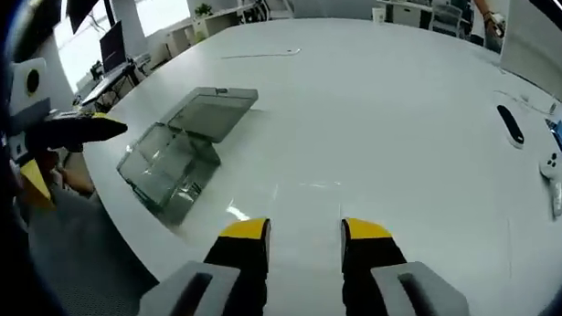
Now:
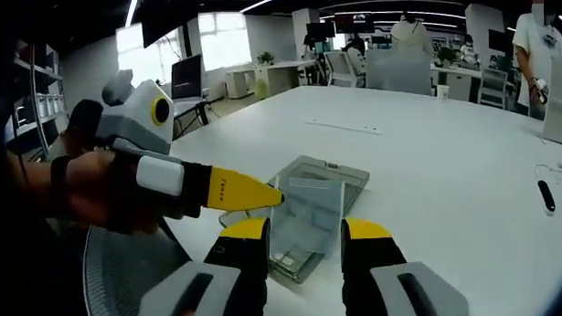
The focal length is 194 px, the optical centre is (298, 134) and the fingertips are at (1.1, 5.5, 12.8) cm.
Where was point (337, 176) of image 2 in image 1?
[227, 101]
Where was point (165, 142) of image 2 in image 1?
[42, 111]
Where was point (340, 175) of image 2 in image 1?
[229, 99]
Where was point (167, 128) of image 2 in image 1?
[40, 96]
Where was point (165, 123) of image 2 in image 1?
[37, 92]
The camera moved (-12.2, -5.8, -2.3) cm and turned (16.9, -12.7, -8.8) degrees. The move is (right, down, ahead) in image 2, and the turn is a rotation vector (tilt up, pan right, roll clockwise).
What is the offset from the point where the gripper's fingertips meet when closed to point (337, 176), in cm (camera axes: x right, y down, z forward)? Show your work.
In image 1: (227, 101)
Lens distortion: small
Without the rotation = (227, 101) rotated by (-16.9, 12.7, 8.8) degrees = (275, 152)
Shift in x = 275 - 337 = -62 px
Pixels from centre = 275 - 298 = -23 px
Depth = (focal length * move right - pixels from centre * move ahead) / shift = (194 * (-12.2) - (-23) * (-2.3)) / (-62) = (-2366.8 - 52.9) / (-62) = -2419.7 / (-62) = 39.0 cm
Right of the camera: about 8.0 cm
Down from the camera: about 8.7 cm
From the fingertips = (right, down, depth) - fingertips = (8.0, 8.7, 39.0) - (1.1, 5.5, 12.8) = (6.9, 3.2, 26.2) cm
If I closed now, would that point be between the fingertips? no
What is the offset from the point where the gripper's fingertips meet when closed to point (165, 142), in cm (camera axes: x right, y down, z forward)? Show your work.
In image 1: (42, 111)
Lens distortion: too large to triangulate
Estimated depth: about 15.3 cm
Right of the camera: about -12.7 cm
Down from the camera: about 0.8 cm
From the fingertips = (right, down, depth) - fingertips = (-12.7, 0.8, 15.3) - (1.1, 5.5, 12.8) = (-13.8, -4.7, 2.5) cm
If I closed now, would that point be between the fingertips? no
